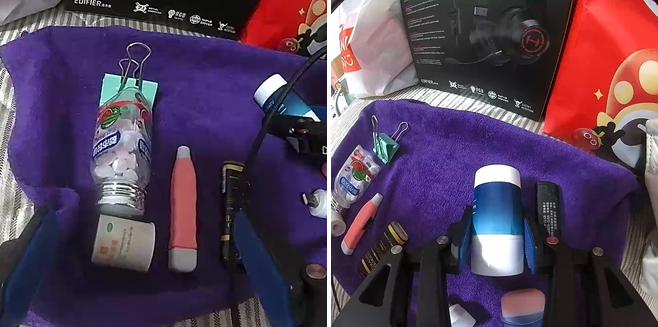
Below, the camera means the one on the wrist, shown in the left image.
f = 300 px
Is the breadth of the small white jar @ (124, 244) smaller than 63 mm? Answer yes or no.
Yes
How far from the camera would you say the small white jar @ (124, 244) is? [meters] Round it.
0.15 m
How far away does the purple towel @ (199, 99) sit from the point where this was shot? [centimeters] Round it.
26 cm
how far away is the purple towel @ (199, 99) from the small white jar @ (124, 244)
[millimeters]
155 mm
